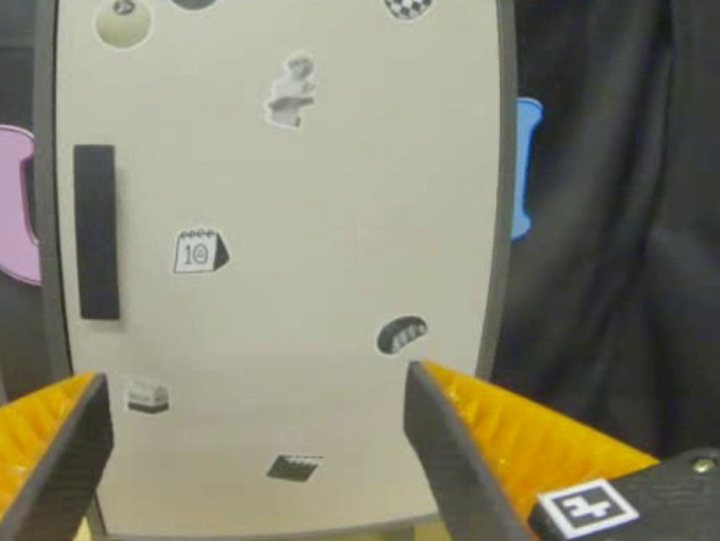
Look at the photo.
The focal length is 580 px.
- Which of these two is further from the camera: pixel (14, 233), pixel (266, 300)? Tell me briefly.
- Farther: pixel (14, 233)
